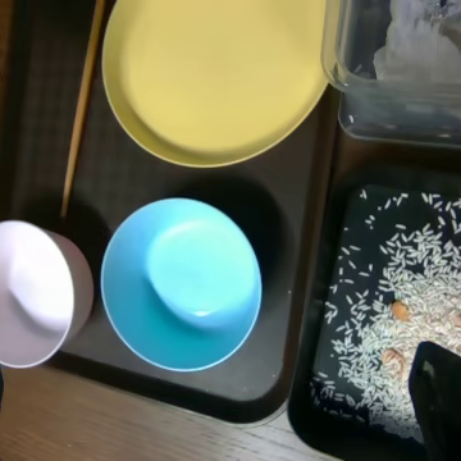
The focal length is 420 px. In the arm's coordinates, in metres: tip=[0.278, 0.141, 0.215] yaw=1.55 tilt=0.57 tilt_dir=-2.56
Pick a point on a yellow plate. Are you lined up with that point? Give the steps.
Yellow plate: at (217, 81)
Going straight down, the gripper lands at: (301, 288)
Gap right in the image: about -0.064 m
Gap up in the image: about 0.158 m
Image right, in the arm's axes = (cos(yaw), sin(yaw)) = (cos(1.55), sin(1.55)) = (0.021, 1.000)
Image up, in the arm's axes = (-sin(yaw), cos(yaw)) = (-1.000, 0.021)
Move = gap right * image right + gap up * image up = -0.064 * (0.021, 1.000) + 0.158 * (-1.000, 0.021) = (-0.159, -0.061) m
Goal = tip + move = (0.278, 0.141) + (-0.159, -0.061) = (0.119, 0.080) m
Distance to move = sqrt((-0.159)^2 + (-0.061)^2) = 0.170 m
Lined up (within 0.02 m)? 0.170 >= 0.02, so no
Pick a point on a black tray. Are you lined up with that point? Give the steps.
Black tray: at (268, 191)
Going straight down, the gripper lands at: (301, 288)
Gap right in the image: about -0.024 m
Gap up in the image: about 0.071 m
Image right, in the arm's axes = (cos(yaw), sin(yaw)) = (cos(1.55), sin(1.55)) = (0.021, 1.000)
Image up, in the arm's axes = (-sin(yaw), cos(yaw)) = (-1.000, 0.021)
Move = gap right * image right + gap up * image up = -0.024 * (0.021, 1.000) + 0.071 * (-1.000, 0.021) = (-0.072, -0.023) m
Goal = tip + move = (0.278, 0.141) + (-0.072, -0.023) = (0.206, 0.118) m
Distance to move = sqrt((-0.072)^2 + (-0.023)^2) = 0.076 m
Lined up (within 0.02 m)? 0.076 >= 0.02, so no
